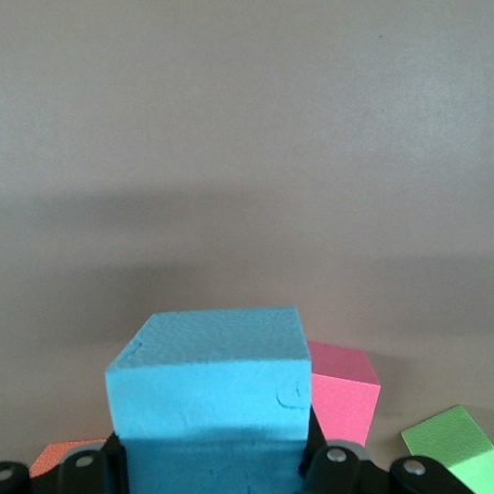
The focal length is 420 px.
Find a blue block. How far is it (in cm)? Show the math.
Pixel: (208, 387)
Endpoints: (111, 413), (308, 413)
Size in the image = 308 - 111 = 197 px
Physical size ~ 5.5 cm
Depth = focal length * physical size / size in the image = 420 * 5.5 / 197 = 11.7 cm
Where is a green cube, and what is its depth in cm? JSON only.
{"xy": [449, 438], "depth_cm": 33.9}
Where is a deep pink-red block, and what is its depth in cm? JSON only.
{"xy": [346, 379], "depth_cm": 30.8}
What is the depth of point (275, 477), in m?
0.12
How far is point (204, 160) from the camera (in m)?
0.33
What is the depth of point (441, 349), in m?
0.35
